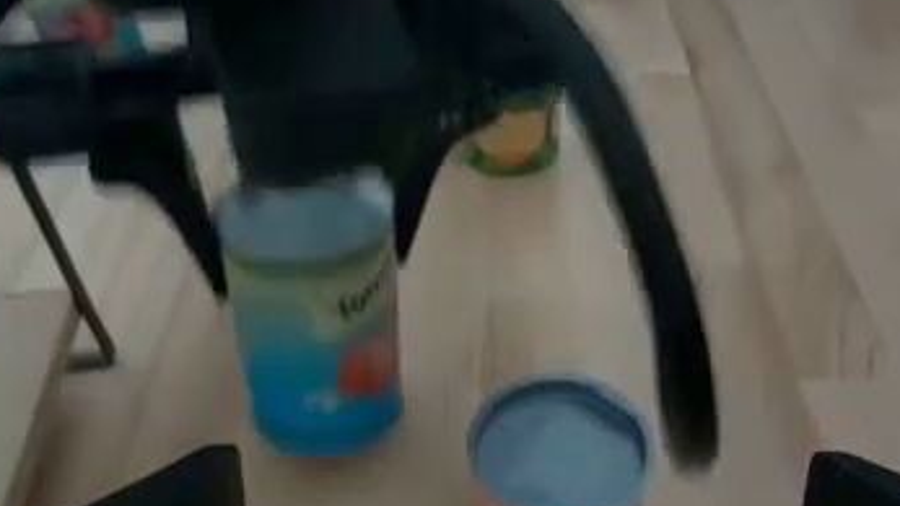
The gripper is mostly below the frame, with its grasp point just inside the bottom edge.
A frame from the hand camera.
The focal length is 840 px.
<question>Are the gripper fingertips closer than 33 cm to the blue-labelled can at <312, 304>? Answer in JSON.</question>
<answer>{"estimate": true}</answer>
